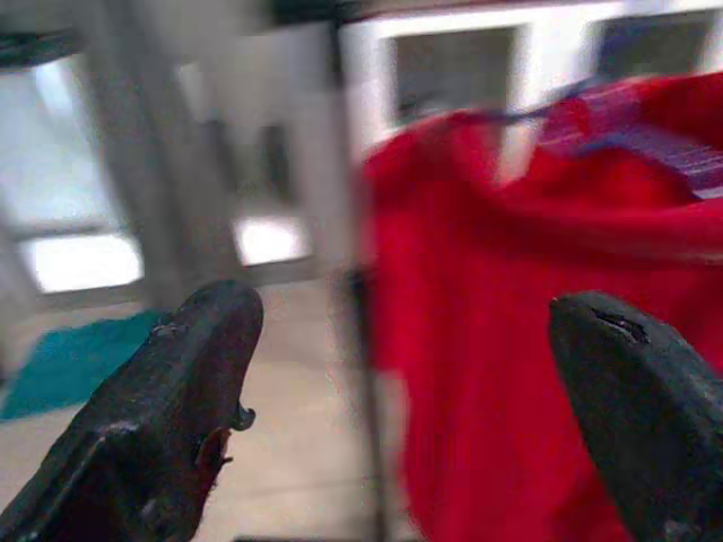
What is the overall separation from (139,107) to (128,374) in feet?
3.49

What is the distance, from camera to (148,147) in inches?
39.67

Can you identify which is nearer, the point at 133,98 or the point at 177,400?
the point at 177,400

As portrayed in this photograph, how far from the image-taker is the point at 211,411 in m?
0.07

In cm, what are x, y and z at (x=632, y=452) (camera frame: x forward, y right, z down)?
(7.3, 4.2, 2.9)

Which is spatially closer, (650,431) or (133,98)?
(650,431)

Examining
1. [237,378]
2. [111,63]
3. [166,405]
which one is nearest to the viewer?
[166,405]

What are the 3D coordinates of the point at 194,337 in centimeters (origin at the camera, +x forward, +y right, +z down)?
(7.2, -2.7, 1.0)

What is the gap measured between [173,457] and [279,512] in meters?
0.93

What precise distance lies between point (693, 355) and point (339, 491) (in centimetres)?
92.8

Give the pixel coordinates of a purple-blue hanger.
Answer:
[633, 129]

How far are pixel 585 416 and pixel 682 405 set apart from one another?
0.94 inches

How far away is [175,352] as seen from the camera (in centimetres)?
6.8

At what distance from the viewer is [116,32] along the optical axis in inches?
34.90

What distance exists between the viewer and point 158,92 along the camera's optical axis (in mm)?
953

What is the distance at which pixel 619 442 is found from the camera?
76 mm

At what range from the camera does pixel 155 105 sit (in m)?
0.97

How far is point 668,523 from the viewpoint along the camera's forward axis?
64 mm
